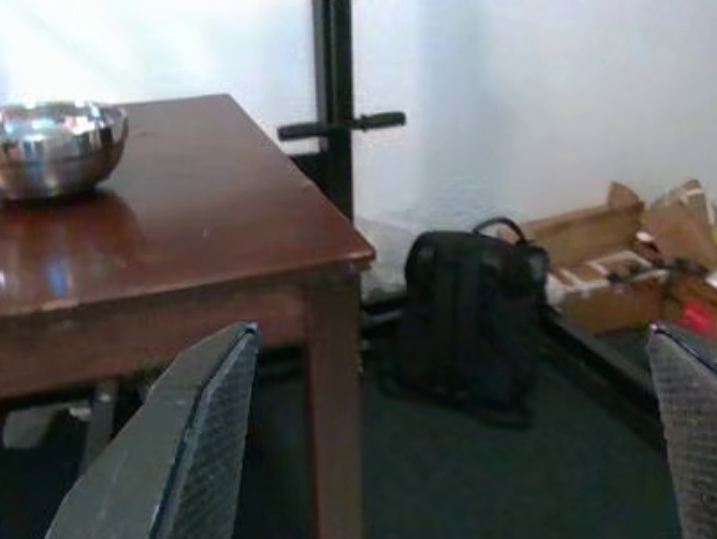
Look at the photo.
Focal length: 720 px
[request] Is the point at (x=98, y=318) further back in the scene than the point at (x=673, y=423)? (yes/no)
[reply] yes
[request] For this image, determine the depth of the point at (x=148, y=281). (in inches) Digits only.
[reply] 19.5
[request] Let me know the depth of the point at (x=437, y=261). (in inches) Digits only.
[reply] 54.1
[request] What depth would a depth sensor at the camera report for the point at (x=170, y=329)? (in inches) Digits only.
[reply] 20.1
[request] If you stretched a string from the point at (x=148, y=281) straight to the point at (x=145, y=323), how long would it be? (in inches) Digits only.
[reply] 1.2
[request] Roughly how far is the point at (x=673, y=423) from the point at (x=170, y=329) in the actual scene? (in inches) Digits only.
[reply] 17.5
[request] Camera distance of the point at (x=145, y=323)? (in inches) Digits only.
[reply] 19.7
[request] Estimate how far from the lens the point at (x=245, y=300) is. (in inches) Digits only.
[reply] 20.4
